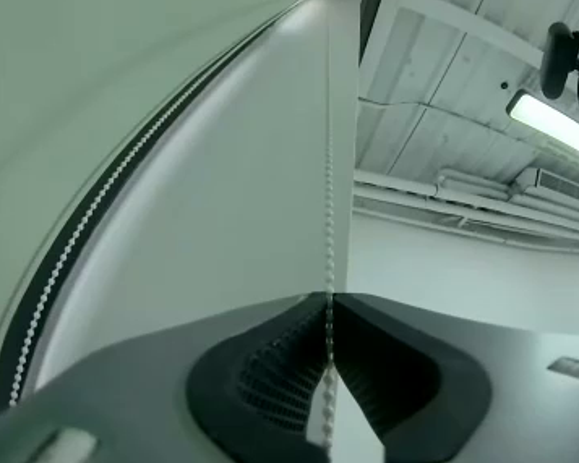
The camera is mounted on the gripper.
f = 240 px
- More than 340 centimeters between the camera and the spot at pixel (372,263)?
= No
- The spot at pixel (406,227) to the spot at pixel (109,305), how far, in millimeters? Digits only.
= 2114
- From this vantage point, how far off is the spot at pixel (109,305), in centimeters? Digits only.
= 17.9
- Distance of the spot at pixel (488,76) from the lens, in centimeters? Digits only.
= 102.5
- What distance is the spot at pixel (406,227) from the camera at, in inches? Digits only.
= 77.2
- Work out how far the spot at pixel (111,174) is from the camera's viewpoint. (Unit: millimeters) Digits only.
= 199
